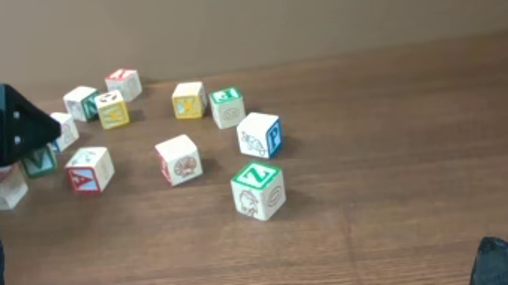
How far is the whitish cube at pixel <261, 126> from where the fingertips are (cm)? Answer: 34.8 centimetres
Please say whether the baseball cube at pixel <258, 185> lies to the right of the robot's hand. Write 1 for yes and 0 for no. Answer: 1
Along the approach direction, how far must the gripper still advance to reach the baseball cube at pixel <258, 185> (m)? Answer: 0.231 metres
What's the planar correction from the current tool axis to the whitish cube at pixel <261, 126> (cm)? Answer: 1.9 centimetres to the right, 15.0 centimetres down
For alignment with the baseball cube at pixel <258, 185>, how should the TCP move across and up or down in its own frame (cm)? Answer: 1.4 centimetres to the right, 15.3 centimetres down
